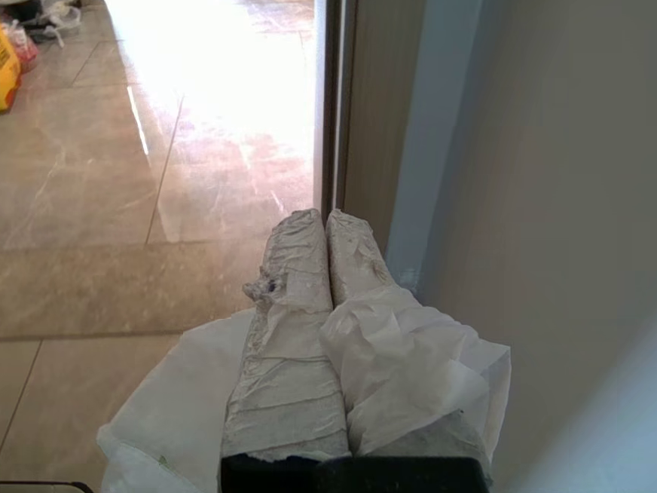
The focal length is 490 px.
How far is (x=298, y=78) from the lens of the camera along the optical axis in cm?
168.7

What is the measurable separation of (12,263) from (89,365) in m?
0.36

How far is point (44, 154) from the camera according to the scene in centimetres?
131.6

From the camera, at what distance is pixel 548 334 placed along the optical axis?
1.531 ft

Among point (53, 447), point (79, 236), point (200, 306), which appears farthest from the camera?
point (79, 236)

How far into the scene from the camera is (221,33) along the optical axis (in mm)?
1981

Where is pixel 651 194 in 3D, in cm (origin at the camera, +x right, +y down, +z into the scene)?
(20.8, -3.3, 33.7)

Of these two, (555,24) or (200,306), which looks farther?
(200,306)

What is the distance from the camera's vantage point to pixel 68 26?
192.8 cm

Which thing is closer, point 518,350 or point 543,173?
point 543,173

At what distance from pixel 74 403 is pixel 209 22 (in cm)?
178.0

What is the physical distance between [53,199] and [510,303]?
1105 millimetres

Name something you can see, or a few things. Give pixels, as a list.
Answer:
- white bag (400, 358)

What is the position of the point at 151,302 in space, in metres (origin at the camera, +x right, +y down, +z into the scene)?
(-0.358, 0.112, 0.945)

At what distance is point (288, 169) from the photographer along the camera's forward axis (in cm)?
129.1

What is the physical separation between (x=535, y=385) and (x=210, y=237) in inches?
30.54

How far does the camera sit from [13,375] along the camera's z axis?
810 mm

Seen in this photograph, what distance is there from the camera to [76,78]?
1.67 metres
